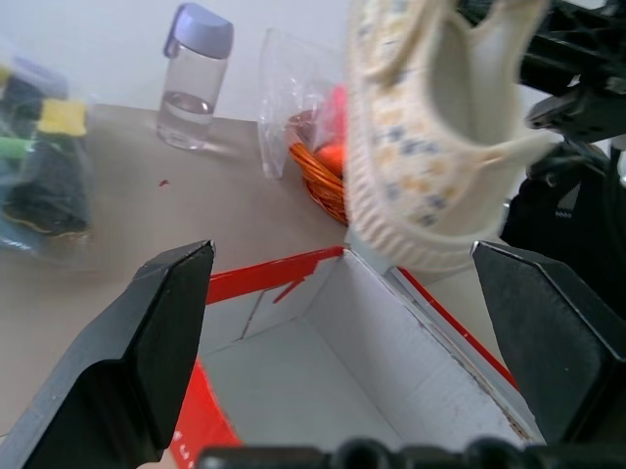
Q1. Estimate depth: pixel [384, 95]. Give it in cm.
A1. Pixel [384, 95] sits about 18.2 centimeters away.

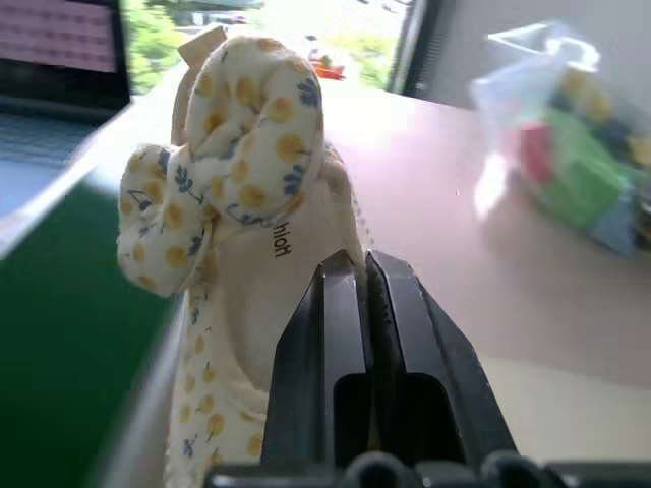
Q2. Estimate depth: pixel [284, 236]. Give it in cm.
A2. Pixel [284, 236] sits about 11.4 centimeters away.

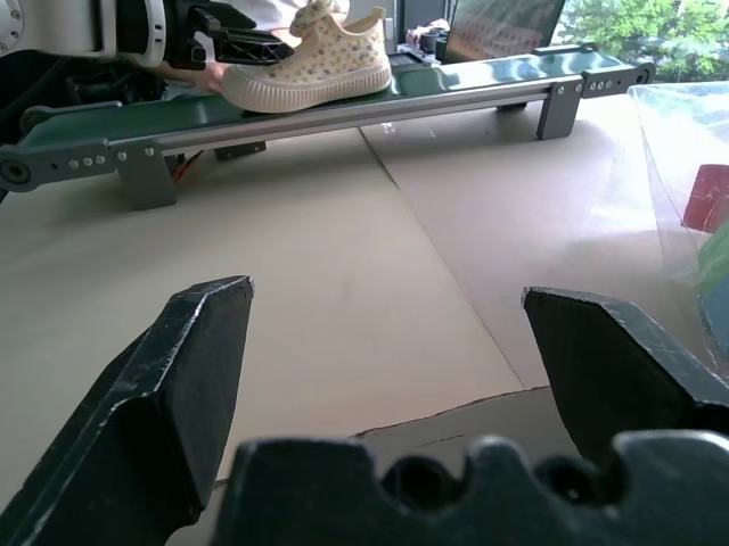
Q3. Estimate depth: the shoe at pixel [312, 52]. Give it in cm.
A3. The shoe at pixel [312, 52] sits about 37.7 centimeters away.

